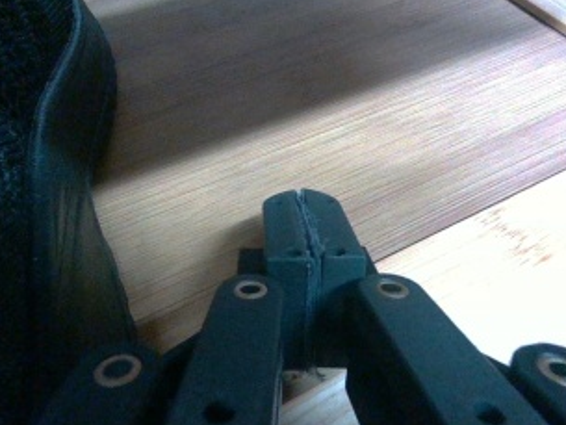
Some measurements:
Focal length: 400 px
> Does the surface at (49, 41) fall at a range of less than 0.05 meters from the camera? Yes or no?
No
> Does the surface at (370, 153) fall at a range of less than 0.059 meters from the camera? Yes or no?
No
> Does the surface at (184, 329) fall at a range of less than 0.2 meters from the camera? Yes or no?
Yes
